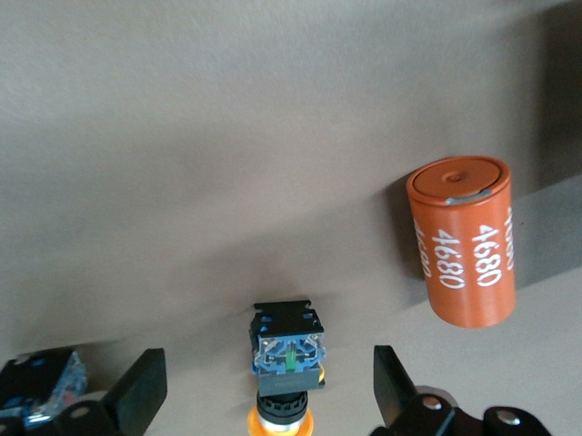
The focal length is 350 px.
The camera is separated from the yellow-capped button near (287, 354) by eighteen centimetres.
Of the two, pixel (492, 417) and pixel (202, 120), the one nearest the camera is pixel (492, 417).
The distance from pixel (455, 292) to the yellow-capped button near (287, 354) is nine centimetres.
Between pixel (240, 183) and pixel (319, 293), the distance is eight centimetres.
